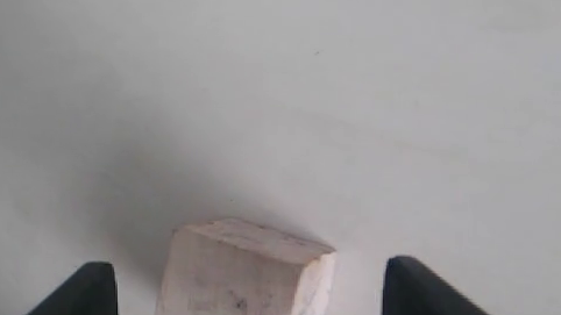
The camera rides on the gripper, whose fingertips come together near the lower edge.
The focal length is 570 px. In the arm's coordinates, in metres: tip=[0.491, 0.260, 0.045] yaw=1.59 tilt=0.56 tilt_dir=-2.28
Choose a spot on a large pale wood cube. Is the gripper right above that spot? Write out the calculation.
Large pale wood cube: at (246, 286)
Spot straight below the gripper: (298, 274)
Offset right in the image ~ -0.014 m
Offset up in the image ~ -0.005 m
Image right, in the arm's axes = (cos(yaw), sin(yaw)) = (cos(1.59), sin(1.59)) = (-0.019, 1.000)
Image up, in the arm's axes = (-sin(yaw), cos(yaw)) = (-1.000, -0.019)
Move = offset right * image right + offset up * image up = -0.014 * (-0.019, 1.000) + (-0.005) * (-1.000, -0.019) = (0.005, -0.014) m
Goal = tip + move = (0.491, 0.260) + (0.005, -0.014) = (0.496, 0.246) m
Length of the move = sqrt(0.005**2 + (-0.014)**2) = 0.015 m
Lined up (within 0.02 m)? 0.015 < 0.02, so yes
